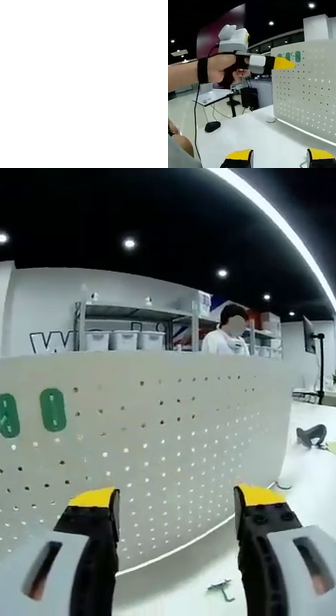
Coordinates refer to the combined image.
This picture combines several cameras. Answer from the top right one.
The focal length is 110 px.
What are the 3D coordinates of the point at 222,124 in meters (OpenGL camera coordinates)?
(-0.176, -0.218, -0.544)

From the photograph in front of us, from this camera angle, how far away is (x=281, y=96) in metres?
0.476

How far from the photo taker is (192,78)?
23.6cm

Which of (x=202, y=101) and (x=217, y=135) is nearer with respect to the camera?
(x=217, y=135)

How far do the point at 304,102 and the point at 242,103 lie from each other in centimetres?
271.5

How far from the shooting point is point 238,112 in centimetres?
271.5

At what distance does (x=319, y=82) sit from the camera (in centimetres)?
29.7

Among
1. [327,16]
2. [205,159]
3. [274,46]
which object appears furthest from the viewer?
[274,46]

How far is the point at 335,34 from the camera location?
184.8cm

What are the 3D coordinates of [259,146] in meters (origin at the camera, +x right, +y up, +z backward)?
(0.016, -0.228, -0.340)

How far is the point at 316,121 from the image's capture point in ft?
1.037

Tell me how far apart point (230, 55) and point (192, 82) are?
0.121 meters

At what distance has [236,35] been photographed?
231 millimetres

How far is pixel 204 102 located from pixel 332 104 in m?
0.724

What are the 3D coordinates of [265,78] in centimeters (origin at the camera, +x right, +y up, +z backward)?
(37.3, 15.0, -299.8)

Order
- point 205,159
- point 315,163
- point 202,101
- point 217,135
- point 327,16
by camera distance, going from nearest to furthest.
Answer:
point 315,163, point 205,159, point 217,135, point 202,101, point 327,16

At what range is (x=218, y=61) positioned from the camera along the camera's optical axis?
23.0 cm

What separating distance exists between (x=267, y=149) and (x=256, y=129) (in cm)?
15.0

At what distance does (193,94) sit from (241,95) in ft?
12.609

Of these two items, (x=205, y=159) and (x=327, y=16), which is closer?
(x=205, y=159)

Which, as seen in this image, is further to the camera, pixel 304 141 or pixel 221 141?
pixel 221 141

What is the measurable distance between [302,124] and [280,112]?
143mm

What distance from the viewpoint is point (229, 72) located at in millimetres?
252
